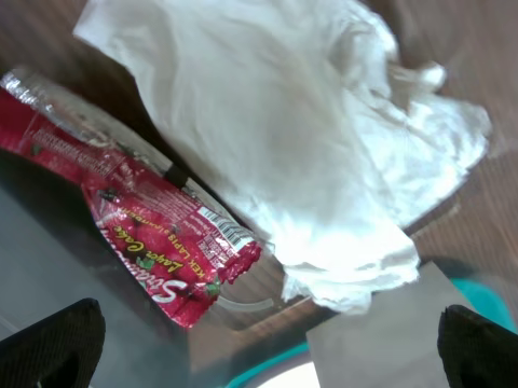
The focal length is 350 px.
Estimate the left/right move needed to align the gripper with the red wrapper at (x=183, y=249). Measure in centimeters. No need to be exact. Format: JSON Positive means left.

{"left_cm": 5}

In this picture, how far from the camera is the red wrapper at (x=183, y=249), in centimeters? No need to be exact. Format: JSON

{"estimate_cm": 18}

